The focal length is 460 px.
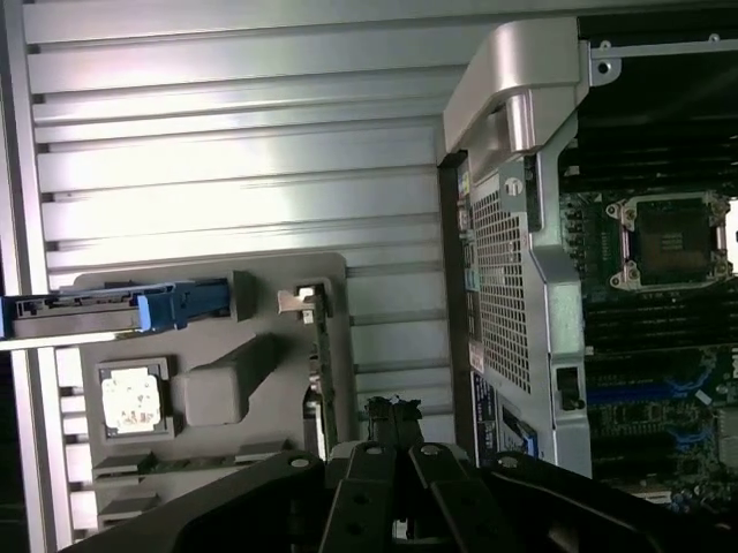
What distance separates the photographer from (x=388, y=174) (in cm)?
36.7

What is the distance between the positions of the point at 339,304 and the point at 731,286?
312 millimetres

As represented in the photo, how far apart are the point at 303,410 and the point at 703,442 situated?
1.053 ft

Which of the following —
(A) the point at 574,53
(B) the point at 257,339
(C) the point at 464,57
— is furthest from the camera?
(C) the point at 464,57

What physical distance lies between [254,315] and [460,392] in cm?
17.5

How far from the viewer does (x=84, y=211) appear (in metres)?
0.367

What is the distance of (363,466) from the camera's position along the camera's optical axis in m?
0.099

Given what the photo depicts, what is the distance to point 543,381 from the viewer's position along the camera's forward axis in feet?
0.699

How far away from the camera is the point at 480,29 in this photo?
362mm

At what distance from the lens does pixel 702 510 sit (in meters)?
0.361

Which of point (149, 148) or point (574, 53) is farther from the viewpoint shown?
point (149, 148)

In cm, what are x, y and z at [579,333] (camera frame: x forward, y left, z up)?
(20.5, -9.6, -2.3)

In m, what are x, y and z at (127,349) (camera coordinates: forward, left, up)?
(0.362, 0.193, -0.054)

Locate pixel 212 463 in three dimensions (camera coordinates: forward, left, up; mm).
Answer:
(347, 119, -140)

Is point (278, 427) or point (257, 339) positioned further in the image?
point (278, 427)

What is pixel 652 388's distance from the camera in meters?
0.356

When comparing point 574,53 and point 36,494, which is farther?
point 36,494

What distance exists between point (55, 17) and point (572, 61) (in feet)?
1.306

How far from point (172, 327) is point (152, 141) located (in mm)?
202

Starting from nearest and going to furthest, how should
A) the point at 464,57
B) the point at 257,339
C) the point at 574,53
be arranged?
the point at 574,53
the point at 257,339
the point at 464,57

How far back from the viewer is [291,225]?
14.50 inches

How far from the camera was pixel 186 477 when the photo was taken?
338 millimetres

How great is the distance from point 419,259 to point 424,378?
9.7cm
